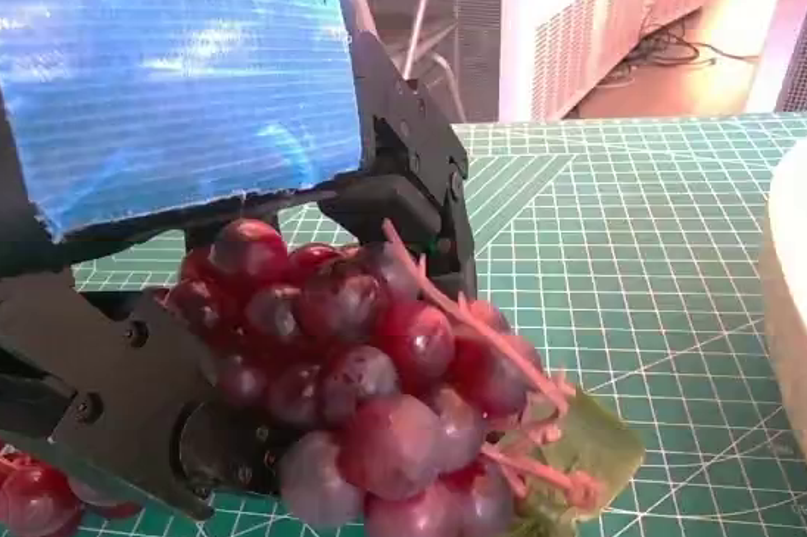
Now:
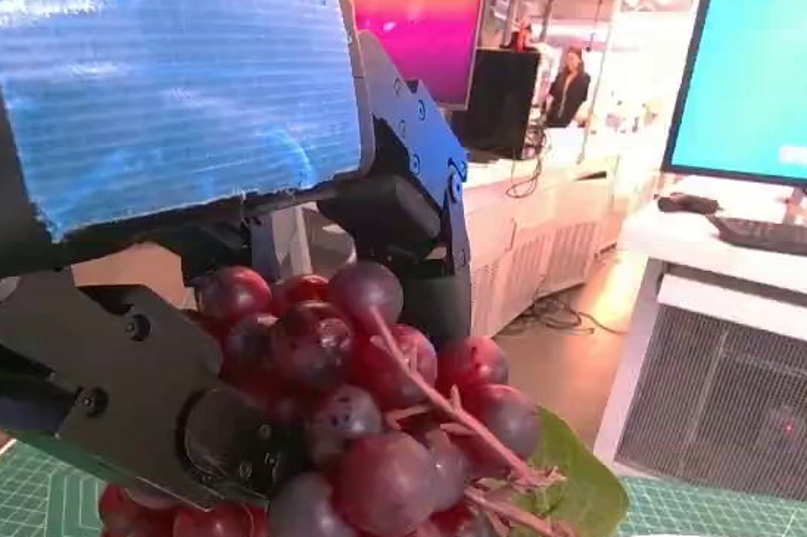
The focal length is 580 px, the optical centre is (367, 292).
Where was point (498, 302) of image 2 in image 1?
[597, 44]
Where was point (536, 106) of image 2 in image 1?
out of view
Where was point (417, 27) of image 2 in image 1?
out of view
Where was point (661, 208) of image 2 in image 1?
out of view
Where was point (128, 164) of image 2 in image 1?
on the gripper
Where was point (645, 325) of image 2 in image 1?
[796, 12]
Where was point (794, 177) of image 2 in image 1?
out of view
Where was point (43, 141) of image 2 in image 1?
on the gripper
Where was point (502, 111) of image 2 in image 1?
out of view
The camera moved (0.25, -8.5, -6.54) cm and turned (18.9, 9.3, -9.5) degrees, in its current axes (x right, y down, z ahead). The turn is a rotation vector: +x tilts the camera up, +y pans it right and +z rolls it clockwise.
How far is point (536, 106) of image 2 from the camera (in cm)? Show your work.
Same point in image 1: out of view, so can't triangulate
Estimated depth ≈ 208.9 cm
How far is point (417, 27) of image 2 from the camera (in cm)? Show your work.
Same point in image 1: out of view, so can't triangulate
Estimated depth ≈ 171.7 cm
